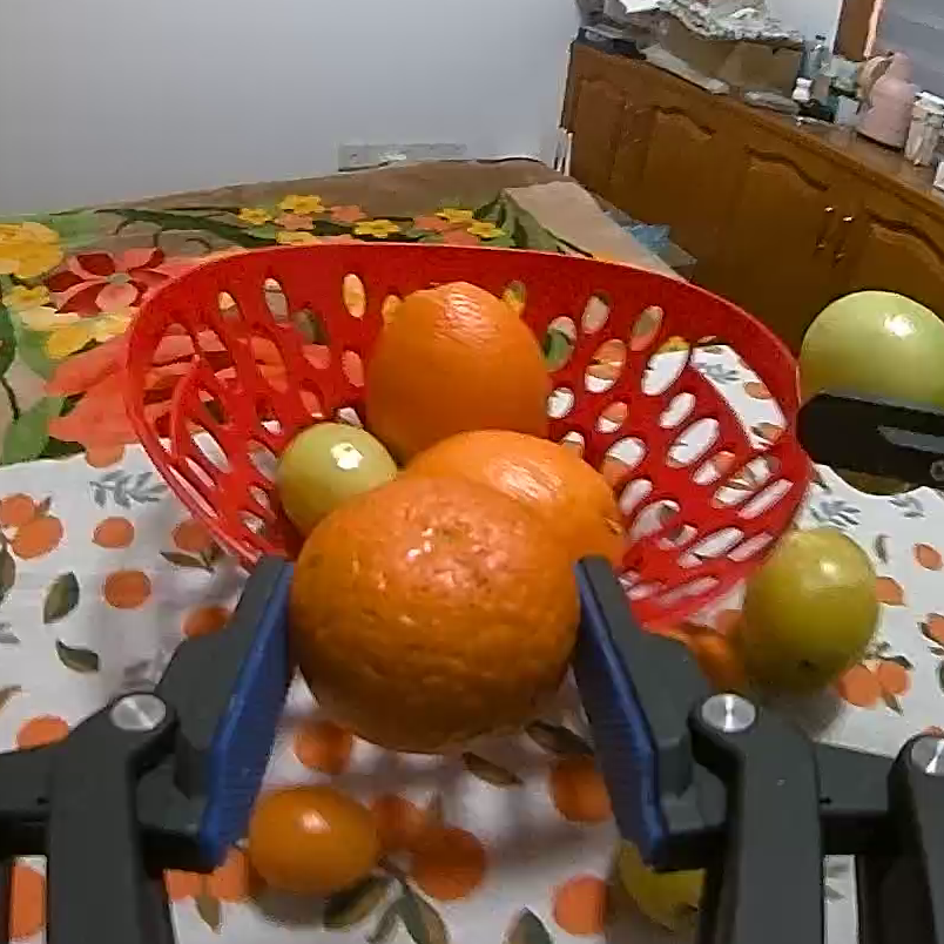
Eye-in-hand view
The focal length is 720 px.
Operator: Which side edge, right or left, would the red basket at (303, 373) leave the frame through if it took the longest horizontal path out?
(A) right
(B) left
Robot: (A) right
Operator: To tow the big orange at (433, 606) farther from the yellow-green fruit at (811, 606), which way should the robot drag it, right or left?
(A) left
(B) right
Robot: (A) left
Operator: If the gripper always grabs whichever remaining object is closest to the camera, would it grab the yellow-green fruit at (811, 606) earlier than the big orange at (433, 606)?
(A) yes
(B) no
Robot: (B) no
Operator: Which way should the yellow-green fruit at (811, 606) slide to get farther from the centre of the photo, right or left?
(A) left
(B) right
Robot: (B) right
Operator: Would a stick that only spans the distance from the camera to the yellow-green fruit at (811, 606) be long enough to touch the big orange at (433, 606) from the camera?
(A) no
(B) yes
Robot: (B) yes
